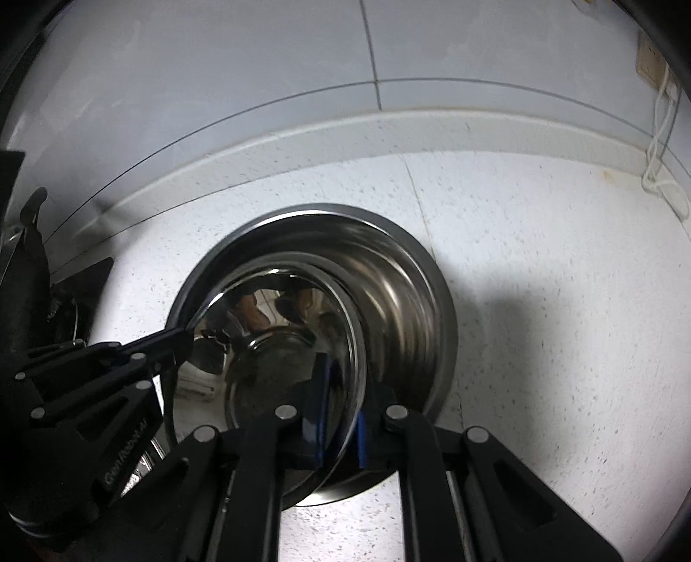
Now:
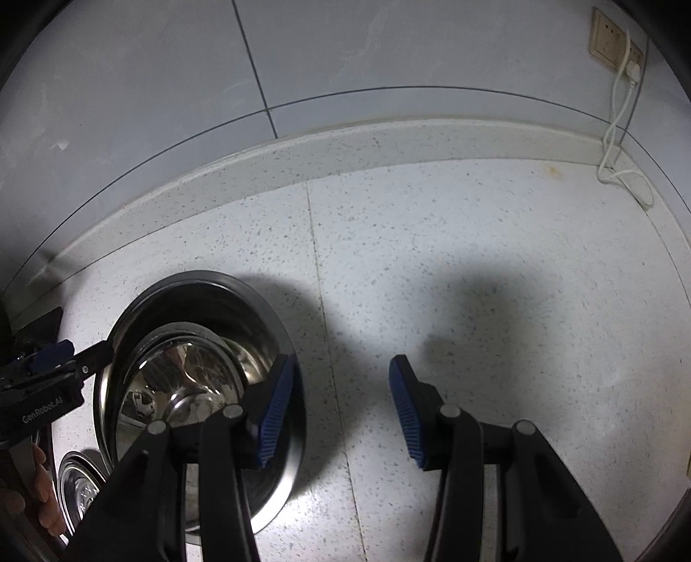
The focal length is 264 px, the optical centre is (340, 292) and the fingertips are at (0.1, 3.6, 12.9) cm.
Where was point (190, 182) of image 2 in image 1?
[290, 137]
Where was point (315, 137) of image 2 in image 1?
[416, 114]
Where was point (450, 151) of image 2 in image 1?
[526, 146]
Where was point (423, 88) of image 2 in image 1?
[507, 86]
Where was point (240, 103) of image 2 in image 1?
[352, 69]
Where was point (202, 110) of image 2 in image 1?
[315, 68]
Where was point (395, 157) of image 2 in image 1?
[482, 144]
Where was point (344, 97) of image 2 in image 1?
[445, 84]
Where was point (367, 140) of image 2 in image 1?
[460, 125]
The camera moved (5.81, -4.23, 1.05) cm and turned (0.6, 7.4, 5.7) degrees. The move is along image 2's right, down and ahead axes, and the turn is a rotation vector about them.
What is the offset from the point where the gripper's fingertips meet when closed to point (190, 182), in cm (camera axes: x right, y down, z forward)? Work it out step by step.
Match in image 1: (290, 137)
Lens distortion: too large to triangulate
Depth ~ 24.0 cm
Right of the camera ~ -16.7 cm
Down from the camera ~ -12.2 cm
From the fingertips = (right, down, depth) - fingertips = (-16.7, -12.2, 24.0) - (0.1, 3.6, 12.9) = (-16.8, -15.8, 11.1) cm
Between the fingers? no
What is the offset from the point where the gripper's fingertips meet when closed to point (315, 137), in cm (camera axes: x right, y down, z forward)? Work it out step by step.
Match in image 1: (416, 114)
Lens distortion: too large to triangulate
Depth ~ 23.1 cm
Right of the camera ~ -2.6 cm
Down from the camera ~ -15.6 cm
From the fingertips = (right, down, depth) - fingertips = (-2.6, -15.6, 23.1) - (0.1, 3.6, 12.9) = (-2.7, -19.2, 10.2) cm
Between the fingers? no
